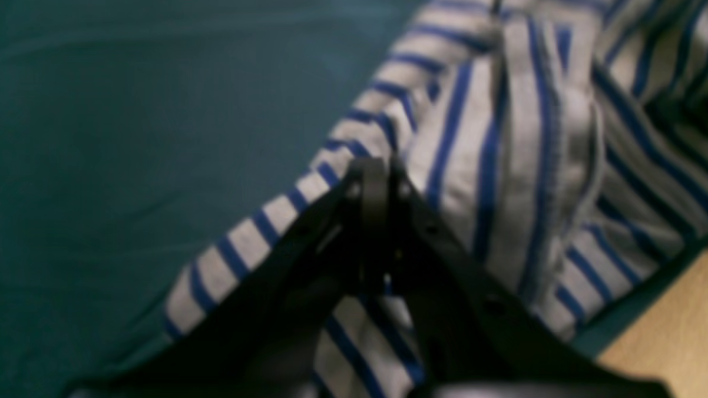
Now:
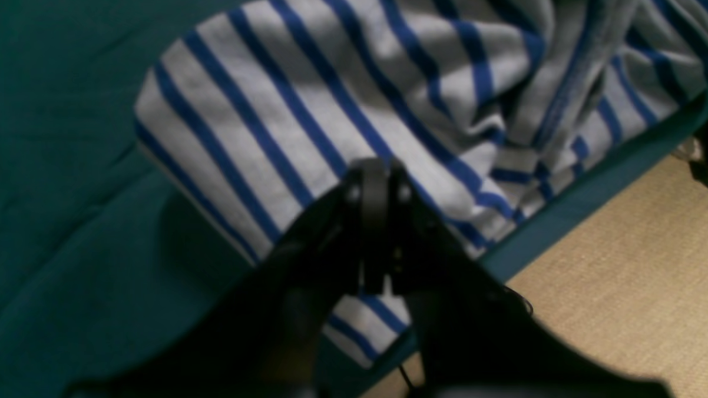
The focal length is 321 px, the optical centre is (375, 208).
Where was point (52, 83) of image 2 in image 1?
[79, 244]
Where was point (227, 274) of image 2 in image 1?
out of view
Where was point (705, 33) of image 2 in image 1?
[673, 205]
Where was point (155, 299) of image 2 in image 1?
out of view
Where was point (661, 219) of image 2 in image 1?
hidden
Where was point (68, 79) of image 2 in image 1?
[94, 241]
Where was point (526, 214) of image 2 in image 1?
hidden
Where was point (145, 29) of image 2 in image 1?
[172, 196]
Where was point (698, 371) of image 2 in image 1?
out of view
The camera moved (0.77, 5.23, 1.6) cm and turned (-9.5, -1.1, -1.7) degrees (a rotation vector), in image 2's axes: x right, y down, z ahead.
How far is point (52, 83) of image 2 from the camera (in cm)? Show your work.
In image 1: (79, 244)
Lens distortion: too large to triangulate
Estimated depth ≈ 16.8 cm
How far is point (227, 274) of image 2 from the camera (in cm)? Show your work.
In image 1: out of view, so can't triangulate
Estimated depth ≈ 16.8 cm
